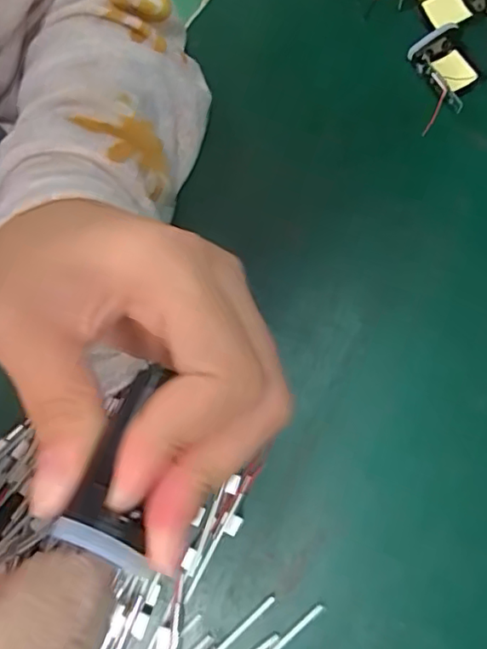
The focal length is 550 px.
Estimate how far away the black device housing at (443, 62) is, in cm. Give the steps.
Endpoints: (410, 46), (461, 107)
Actual span ≈ 5.1 cm
Span in pixels = √((461 − 410)² + (107 − 46)²) = 80 px
Distance = focal length × actual span / span in pixels = 550 × 5.1 / 80 = 35.1 cm
